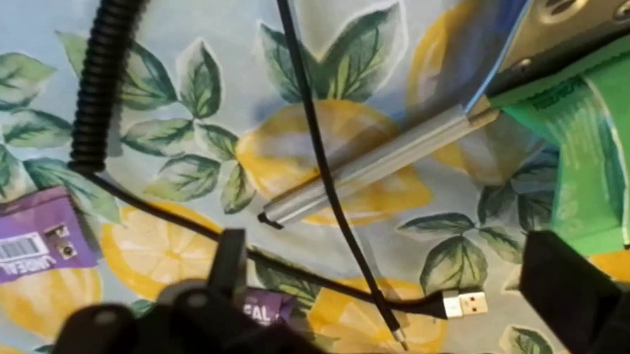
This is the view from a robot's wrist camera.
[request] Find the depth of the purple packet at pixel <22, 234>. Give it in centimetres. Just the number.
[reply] 25.9
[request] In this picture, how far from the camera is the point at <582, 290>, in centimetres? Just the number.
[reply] 13.2
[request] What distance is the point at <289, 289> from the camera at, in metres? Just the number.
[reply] 0.273
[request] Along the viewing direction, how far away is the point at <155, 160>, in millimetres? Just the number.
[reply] 245
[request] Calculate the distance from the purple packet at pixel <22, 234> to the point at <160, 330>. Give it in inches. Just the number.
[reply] 7.5
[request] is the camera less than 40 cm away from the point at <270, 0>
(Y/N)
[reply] Y
